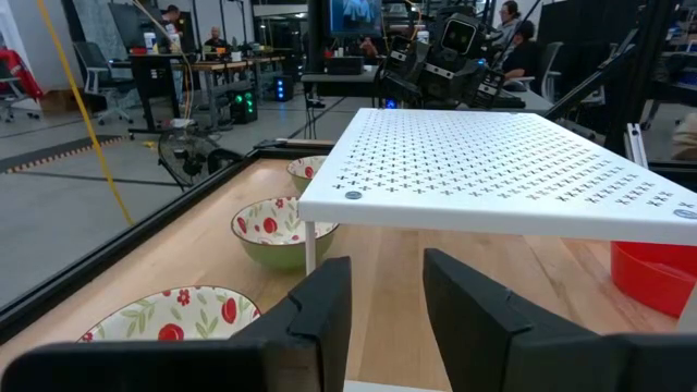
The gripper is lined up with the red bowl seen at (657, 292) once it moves 11 inches to the right and 6 inches down.
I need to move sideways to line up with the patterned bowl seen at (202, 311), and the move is 5 inches to the left.
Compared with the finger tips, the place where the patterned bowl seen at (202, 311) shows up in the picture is lower.
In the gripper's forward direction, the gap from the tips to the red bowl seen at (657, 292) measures 7 inches.
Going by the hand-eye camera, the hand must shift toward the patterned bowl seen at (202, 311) down.
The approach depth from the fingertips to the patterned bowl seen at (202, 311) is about 5 inches.
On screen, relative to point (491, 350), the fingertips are higher.
